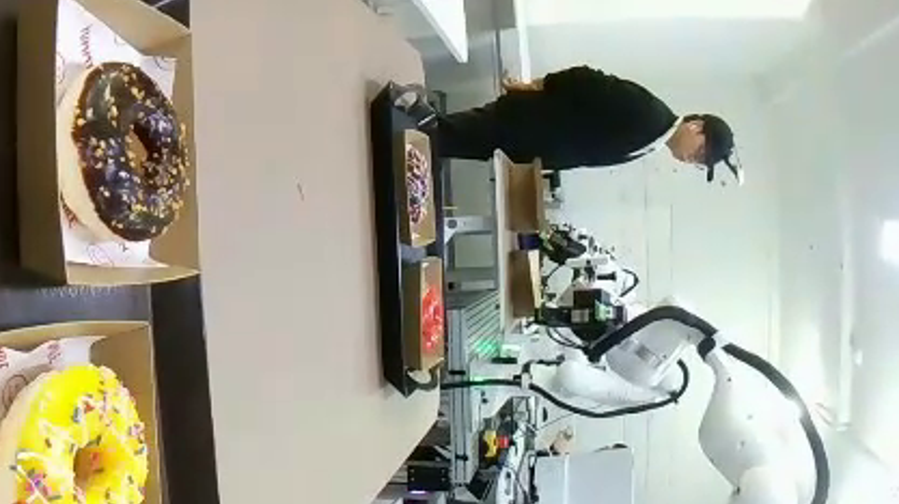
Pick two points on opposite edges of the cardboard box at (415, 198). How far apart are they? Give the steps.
Real size ≈ 14.9 cm
Opposite edges: (410, 129), (419, 245)
Size in the image = sqrt((419 - 410)^2 + (245 - 129)^2) = 116 px
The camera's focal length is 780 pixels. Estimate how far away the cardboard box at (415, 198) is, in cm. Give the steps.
Depth = focal length * real size / size in the image = 780 * 14.9 / 116 = 100.2 cm
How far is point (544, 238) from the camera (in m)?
2.89
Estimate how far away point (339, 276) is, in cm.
81.7
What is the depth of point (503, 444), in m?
2.99
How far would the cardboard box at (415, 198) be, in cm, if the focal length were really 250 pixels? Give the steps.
Depth = focal length * real size / size in the image = 250 * 14.9 / 116 = 32.1 cm
